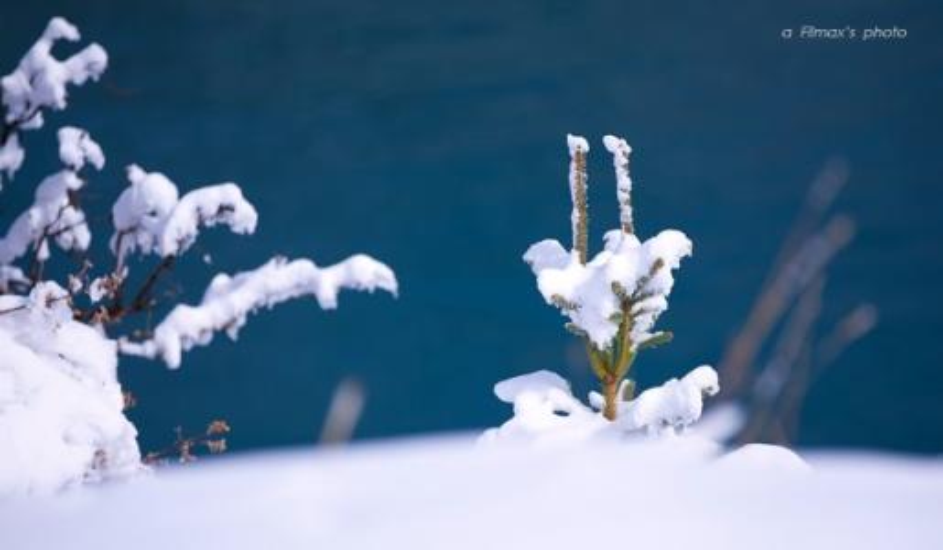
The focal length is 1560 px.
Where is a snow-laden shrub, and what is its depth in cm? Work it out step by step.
Location: (606, 323)
Edges: (596, 433), (614, 136)
Apparent size = sqrt((614 - 596)^2 + (433 - 136)^2) = 298 px
True size ≈ 30.0 cm
Depth = focal length * true size / apparent size = 1560 * 30.0 / 298 = 157.0 cm
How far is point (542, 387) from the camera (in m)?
1.672
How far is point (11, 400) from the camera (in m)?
1.538
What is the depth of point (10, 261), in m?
1.860
